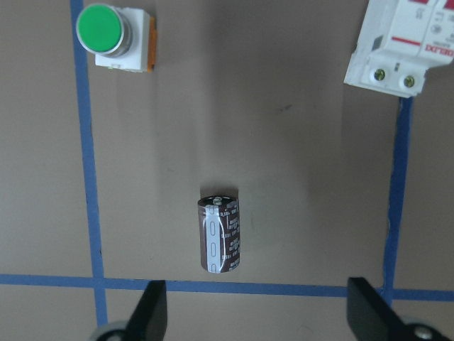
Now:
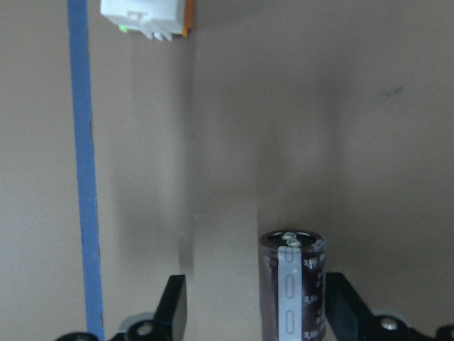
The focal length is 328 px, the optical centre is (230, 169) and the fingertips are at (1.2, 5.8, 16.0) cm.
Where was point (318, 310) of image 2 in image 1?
[231, 243]
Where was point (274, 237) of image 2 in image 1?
[208, 200]
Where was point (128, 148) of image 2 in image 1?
[115, 142]
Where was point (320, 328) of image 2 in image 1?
[232, 253]
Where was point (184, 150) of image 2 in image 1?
[152, 143]
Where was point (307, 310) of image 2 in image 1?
[223, 242]
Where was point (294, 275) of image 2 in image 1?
[214, 221]
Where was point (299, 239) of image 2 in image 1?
[222, 201]
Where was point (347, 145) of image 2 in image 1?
[256, 141]
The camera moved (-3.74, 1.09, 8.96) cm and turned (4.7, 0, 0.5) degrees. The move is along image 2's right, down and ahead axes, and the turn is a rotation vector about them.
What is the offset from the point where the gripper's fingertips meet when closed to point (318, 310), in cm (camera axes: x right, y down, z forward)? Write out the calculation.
In image 1: (231, 243)
Lens distortion: small
Corrected for the turn = (231, 243) rotated by (-4.7, 0, -0.5) degrees = (232, 272)
Parallax in x = 232 - 318 = -86 px
Pixels from centre = 232 - 230 = 2 px
Depth = (focal length * move right - pixels from centre * move ahead) / parallax = (328 * (-3.74) - 2 * 8.96) / (-86) = (-1226.72 - 17.92) / (-86) = -1244.64 / (-86) = 14.5 cm
Right of the camera = (x - centre x) * depth / focal length = (318 - 230) * 14.5 / 328 = 3.9 cm
Down from the camera = (y - centre y) * depth / focal length = (310 - 169) * 14.5 / 328 = 6.2 cm
Offset = (right, down, depth) - fingertips = (3.9, 6.2, 14.5) - (1.2, 5.8, 16.0) = (2.7, 0.4, -1.5) cm
Between the fingers? maybe
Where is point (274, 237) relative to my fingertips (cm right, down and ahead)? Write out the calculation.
In image 1: (208, 200)
Lens distortion: small
Corrected for the turn = (208, 200) rotated by (-4.7, 0, -0.5) degrees = (208, 228)
Parallax in x = 208 - 274 = -66 px
Pixels from centre = 208 - 230 = -22 px
Depth = (focal length * move right - pixels from centre * move ahead) / parallax = (328 * (-3.74) - (-22) * 8.96) / (-66) = (-1226.72 - (-197.12)) / (-66) = -1029.6 / (-66) = 15.6 cm
Right of the camera = (x - centre x) * depth / focal length = (274 - 230) * 15.6 / 328 = 2.1 cm
Down from the camera = (y - centre y) * depth / focal length = (237 - 169) * 15.6 / 328 = 3.2 cm
Offset = (right, down, depth) - fingertips = (2.1, 3.2, 15.6) - (1.2, 5.8, 16.0) = (0.9, -2.6, -0.4) cm
Between the fingers? no
